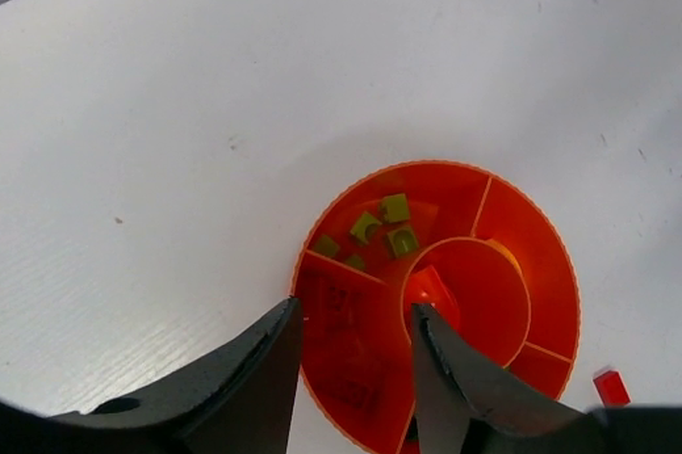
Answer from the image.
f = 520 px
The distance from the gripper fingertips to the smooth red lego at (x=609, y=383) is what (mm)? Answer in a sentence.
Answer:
The separation between the fingertips and the smooth red lego at (x=609, y=383) measures 285 millimetres.
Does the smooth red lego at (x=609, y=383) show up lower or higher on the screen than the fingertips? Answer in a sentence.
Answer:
The smooth red lego at (x=609, y=383) is lower in the picture.
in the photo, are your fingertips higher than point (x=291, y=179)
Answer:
No.
